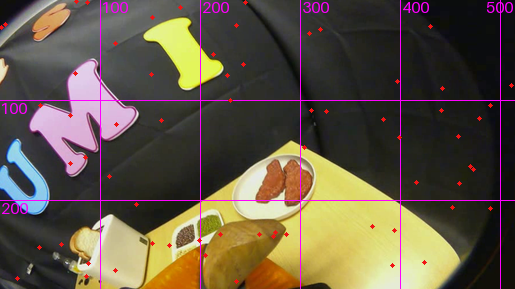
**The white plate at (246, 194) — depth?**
45.7 cm

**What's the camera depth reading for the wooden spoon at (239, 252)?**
6.4 cm

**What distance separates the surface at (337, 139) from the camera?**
76.9 cm

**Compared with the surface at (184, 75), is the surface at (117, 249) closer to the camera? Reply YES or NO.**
YES

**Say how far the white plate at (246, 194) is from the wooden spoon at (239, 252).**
40.5 cm

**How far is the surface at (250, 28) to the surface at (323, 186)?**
66.8 cm

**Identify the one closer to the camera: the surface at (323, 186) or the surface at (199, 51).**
the surface at (323, 186)

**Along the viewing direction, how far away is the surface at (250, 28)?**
58.5 cm

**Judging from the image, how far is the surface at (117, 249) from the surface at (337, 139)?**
90.9 cm

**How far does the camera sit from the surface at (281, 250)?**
29.1 cm

